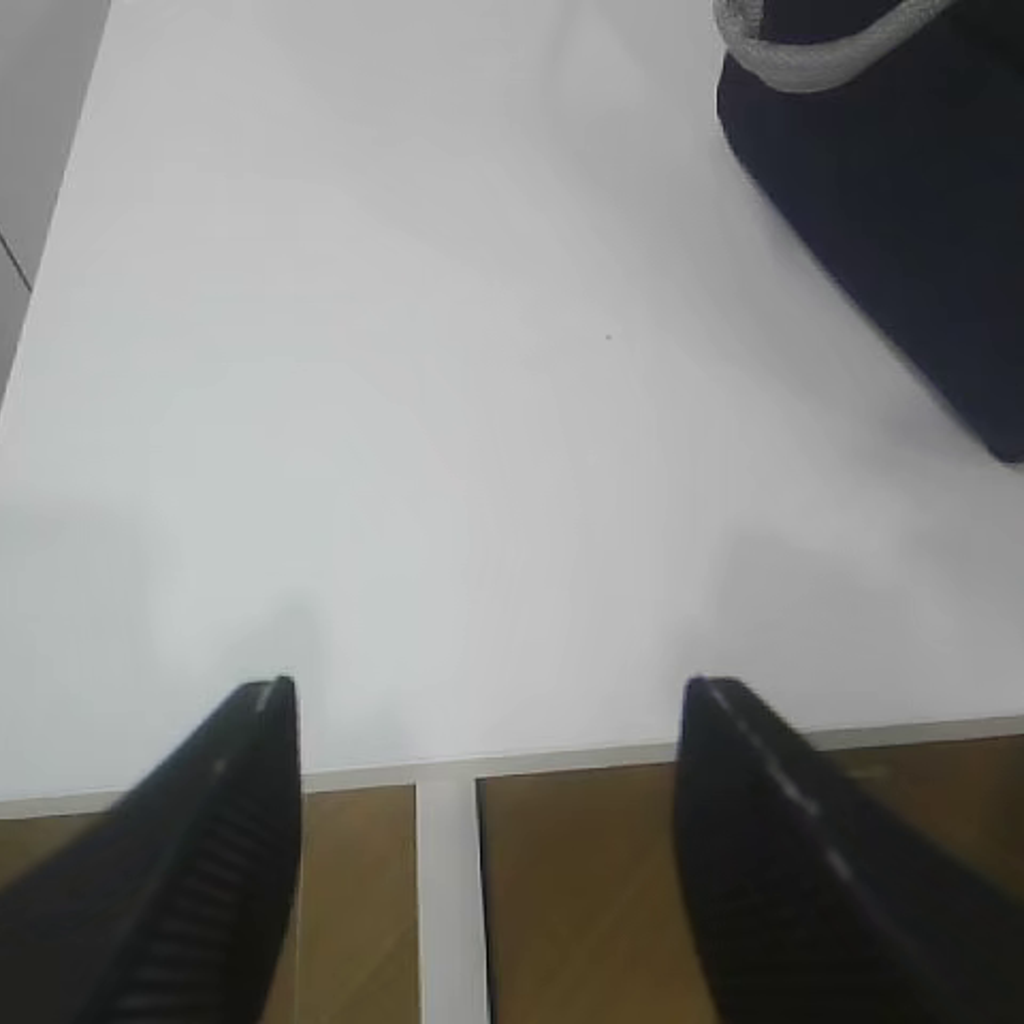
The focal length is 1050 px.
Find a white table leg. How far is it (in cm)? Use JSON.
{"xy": [453, 948], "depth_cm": 82.1}
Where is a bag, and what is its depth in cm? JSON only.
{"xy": [954, 150], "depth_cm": 33.6}
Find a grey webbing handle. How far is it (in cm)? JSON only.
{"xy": [790, 65], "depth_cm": 31.9}
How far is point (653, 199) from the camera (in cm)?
49.8
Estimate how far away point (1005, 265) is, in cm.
33.8
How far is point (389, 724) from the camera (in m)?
0.361
